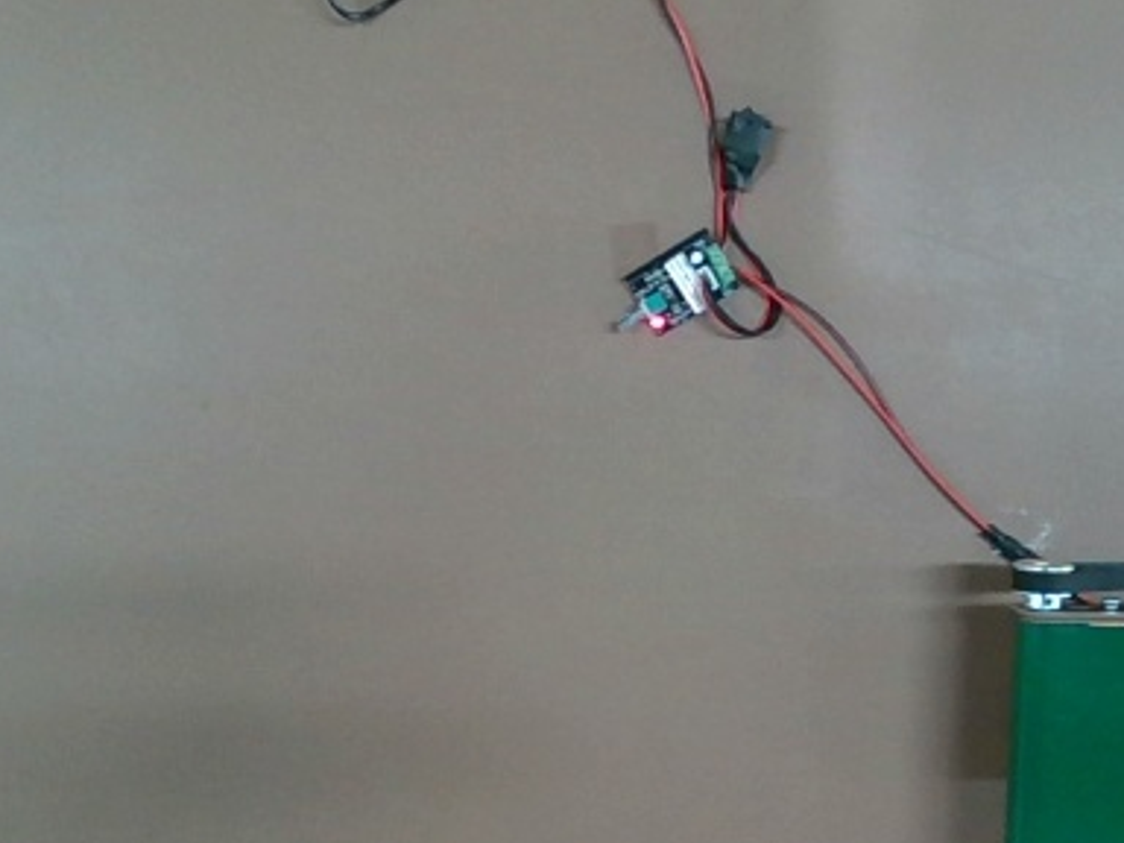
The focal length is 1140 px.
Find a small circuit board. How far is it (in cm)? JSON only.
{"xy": [689, 276], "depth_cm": 57.3}
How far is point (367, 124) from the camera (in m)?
0.57
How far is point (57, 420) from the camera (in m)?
0.59
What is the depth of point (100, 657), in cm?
60.4
